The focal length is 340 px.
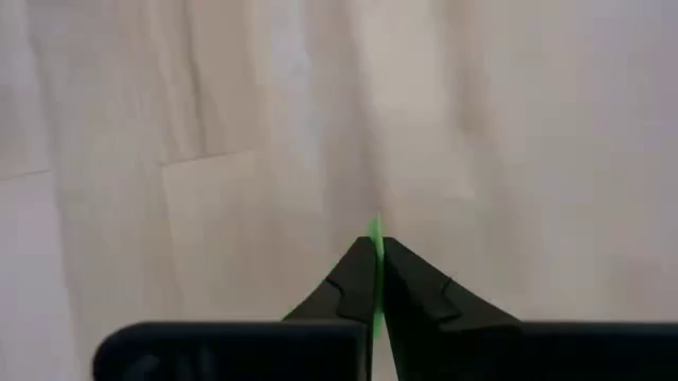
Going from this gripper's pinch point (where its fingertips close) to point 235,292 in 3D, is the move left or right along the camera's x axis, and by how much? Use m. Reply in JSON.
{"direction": "left", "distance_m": 0.052}

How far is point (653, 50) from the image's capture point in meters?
0.131

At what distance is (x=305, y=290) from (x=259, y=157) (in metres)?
0.055

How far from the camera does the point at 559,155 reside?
0.132 metres

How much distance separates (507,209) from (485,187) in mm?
12

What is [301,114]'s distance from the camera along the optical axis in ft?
0.431

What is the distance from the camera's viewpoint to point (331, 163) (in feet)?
0.432

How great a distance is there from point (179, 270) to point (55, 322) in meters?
0.053

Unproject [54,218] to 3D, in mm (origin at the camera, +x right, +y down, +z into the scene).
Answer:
(-111, 11, 131)

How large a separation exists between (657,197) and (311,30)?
15.0cm

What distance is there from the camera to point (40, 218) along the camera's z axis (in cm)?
13.1

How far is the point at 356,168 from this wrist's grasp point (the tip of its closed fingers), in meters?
0.036

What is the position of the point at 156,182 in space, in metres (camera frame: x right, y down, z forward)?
(-0.071, -0.003, 0.132)

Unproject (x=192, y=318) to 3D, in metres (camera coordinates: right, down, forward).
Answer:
(-0.058, 0.050, 0.133)

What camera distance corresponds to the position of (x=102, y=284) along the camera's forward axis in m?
0.132

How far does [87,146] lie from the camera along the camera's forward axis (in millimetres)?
131

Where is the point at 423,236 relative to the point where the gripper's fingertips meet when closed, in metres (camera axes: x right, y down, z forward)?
(0.021, -0.001, 0.024)

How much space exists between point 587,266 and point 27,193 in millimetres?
221

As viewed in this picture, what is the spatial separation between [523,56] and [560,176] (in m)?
0.049

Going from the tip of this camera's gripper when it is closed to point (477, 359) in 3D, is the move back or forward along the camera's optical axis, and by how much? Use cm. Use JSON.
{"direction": "back", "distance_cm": 6.5}

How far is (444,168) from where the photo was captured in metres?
0.132

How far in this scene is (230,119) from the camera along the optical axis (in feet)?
0.431
